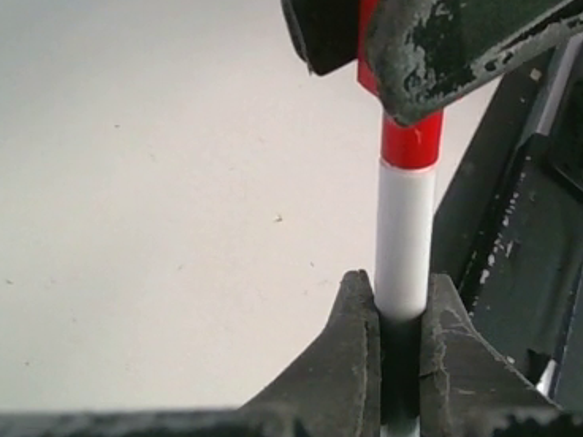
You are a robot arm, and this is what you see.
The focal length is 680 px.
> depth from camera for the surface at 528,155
435 mm
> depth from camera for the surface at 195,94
359 mm
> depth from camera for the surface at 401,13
84 mm
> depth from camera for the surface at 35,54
332 mm
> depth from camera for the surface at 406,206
109 mm
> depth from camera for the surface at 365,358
95 mm
